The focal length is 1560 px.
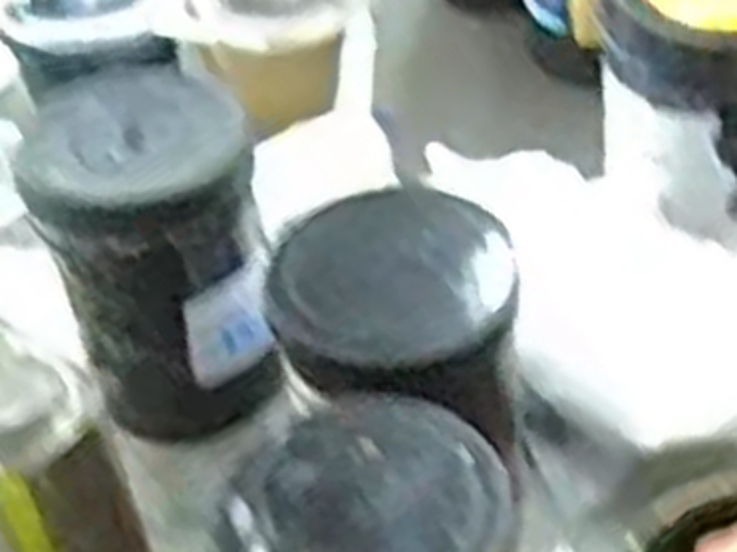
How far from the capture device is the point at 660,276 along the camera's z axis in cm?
85.2

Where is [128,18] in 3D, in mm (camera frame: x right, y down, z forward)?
(-152, -164, 1005)

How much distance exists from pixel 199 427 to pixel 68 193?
0.568ft

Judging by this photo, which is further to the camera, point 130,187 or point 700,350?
point 700,350

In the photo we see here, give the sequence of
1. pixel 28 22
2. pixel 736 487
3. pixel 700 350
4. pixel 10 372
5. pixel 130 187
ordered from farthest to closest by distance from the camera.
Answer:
pixel 28 22
pixel 700 350
pixel 130 187
pixel 10 372
pixel 736 487

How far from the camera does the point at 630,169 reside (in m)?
0.88

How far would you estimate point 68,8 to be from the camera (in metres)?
1.04

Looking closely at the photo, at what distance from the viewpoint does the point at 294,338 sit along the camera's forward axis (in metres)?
0.66

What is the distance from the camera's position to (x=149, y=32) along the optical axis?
986 mm

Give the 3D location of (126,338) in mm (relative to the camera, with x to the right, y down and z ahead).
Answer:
(-119, 31, 777)

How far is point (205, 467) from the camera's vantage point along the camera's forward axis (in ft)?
2.75

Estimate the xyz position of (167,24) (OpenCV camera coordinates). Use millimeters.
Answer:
(-128, -161, 1008)

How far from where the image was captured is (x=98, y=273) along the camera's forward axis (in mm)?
744

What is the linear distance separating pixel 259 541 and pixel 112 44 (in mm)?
491

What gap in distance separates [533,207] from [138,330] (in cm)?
26.4

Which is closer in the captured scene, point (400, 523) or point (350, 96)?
point (400, 523)

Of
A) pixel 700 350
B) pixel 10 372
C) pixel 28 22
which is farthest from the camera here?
pixel 28 22

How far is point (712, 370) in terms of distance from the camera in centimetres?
82.7

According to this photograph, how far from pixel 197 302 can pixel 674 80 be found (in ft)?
0.89

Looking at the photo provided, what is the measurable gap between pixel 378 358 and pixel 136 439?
215 millimetres

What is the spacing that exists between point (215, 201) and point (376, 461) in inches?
7.28

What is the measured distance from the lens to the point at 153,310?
2.479ft
